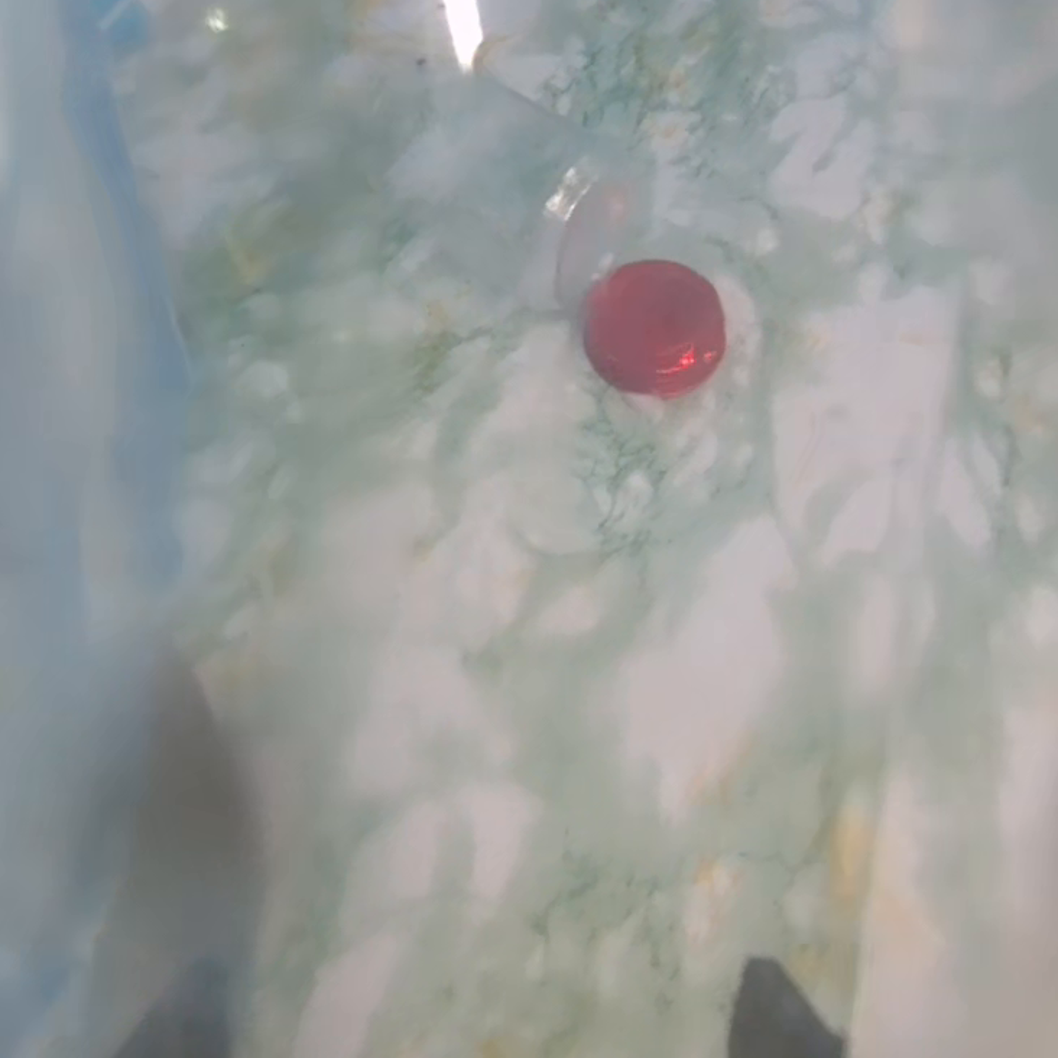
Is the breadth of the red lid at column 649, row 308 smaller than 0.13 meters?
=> Yes.
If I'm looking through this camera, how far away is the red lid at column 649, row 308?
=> 43.1 centimeters.
